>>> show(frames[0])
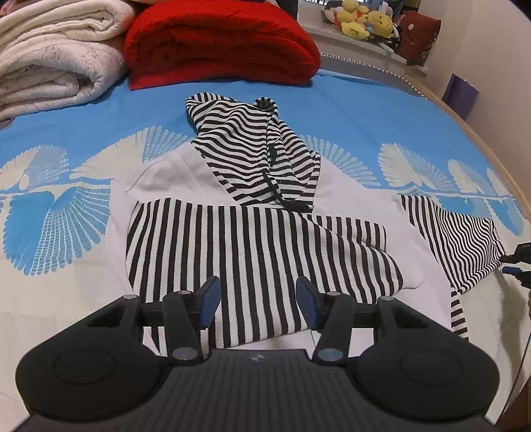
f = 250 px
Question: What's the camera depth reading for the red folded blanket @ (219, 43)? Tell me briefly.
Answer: About 51 cm from the camera.

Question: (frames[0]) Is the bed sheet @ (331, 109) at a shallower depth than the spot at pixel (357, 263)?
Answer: no

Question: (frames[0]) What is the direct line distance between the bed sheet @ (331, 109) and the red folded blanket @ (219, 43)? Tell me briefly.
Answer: roughly 35 cm

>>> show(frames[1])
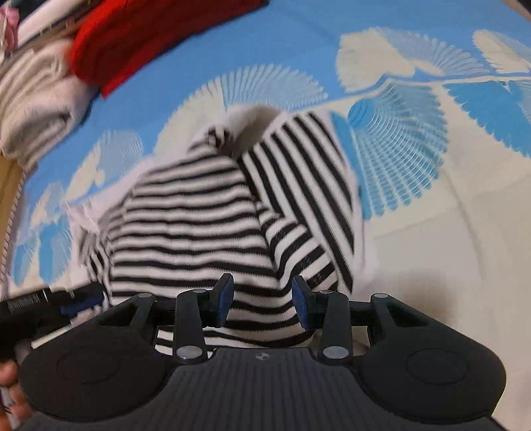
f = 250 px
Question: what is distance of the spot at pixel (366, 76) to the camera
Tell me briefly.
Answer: Looks like 27 cm.

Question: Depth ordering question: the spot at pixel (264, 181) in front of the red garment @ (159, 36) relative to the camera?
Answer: yes

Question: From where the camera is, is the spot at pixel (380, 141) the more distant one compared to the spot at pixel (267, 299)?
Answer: yes

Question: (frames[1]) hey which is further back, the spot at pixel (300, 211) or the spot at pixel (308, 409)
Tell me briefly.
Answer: Probably the spot at pixel (300, 211).

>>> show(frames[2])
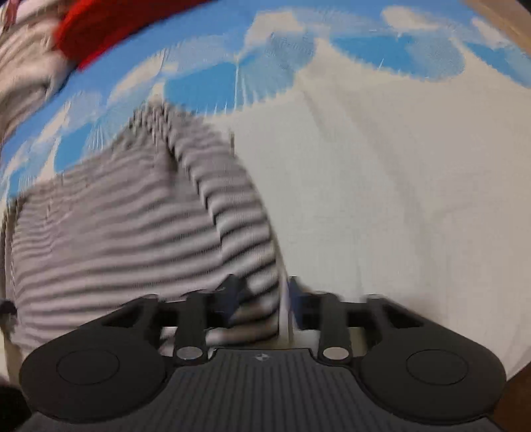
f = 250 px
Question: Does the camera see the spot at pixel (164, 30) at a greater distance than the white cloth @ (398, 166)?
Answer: yes

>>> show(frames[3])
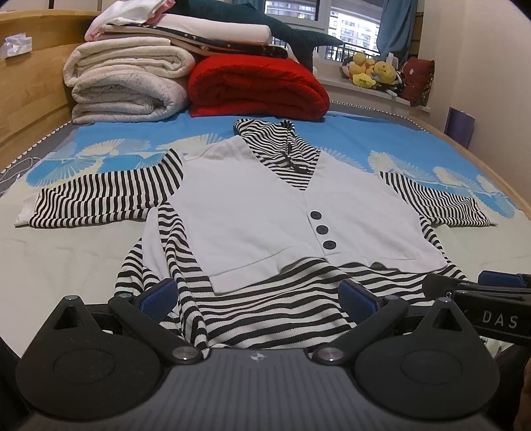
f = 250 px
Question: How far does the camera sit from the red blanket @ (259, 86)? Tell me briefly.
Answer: It's about 83 cm away.

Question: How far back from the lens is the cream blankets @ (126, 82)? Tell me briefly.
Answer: Its depth is about 73 cm.

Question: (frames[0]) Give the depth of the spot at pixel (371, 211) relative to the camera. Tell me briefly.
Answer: The depth is 37 cm.

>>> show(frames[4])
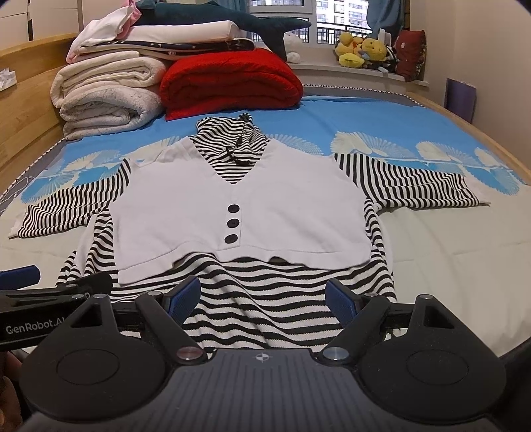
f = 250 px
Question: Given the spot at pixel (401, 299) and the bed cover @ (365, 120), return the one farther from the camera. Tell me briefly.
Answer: The bed cover @ (365, 120) is further away.

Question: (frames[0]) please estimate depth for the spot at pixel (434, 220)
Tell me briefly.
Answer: It's about 38 cm away.

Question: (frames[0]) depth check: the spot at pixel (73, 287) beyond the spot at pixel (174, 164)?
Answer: no

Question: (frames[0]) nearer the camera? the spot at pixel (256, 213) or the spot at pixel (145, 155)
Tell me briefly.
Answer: That's the spot at pixel (256, 213).

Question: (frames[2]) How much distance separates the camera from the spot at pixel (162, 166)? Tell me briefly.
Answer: 18 cm from the camera.

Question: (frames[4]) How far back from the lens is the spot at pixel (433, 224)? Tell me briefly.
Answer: It's 38 cm away.

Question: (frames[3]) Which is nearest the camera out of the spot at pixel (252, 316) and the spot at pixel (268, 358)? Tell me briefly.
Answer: The spot at pixel (268, 358) is closer to the camera.

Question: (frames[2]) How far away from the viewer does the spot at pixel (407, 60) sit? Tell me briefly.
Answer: 27 cm, roughly.

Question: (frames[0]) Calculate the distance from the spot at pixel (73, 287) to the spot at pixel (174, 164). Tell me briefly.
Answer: 22 cm or so.

